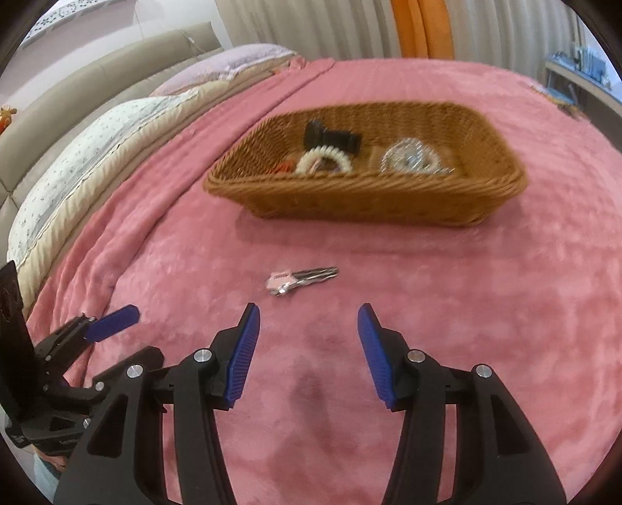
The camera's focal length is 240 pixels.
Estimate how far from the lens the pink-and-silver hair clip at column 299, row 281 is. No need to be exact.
about 179 mm
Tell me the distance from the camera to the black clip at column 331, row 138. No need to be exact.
about 220 mm
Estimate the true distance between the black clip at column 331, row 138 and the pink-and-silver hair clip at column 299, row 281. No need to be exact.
about 144 mm
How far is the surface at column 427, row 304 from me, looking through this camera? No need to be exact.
about 144 mm
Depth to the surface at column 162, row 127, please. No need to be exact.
about 467 mm
